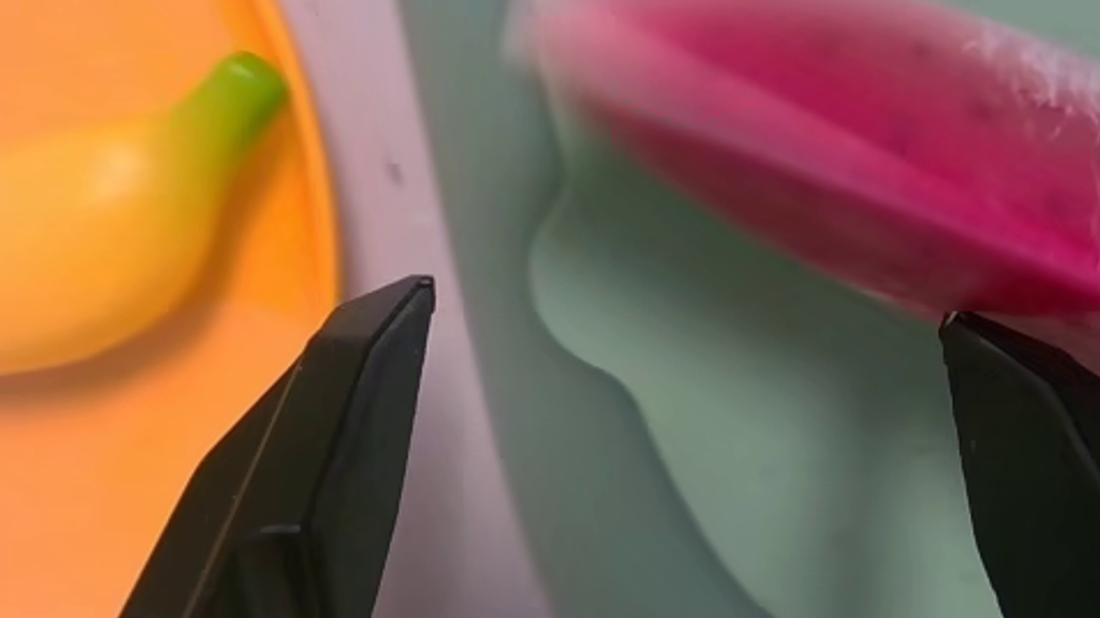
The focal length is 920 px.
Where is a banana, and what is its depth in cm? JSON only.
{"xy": [24, 257], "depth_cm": 13.6}
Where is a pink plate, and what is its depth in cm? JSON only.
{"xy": [1096, 257], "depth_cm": 10.3}
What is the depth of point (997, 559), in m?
0.105
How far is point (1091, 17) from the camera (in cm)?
15.2
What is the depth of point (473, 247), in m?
0.163
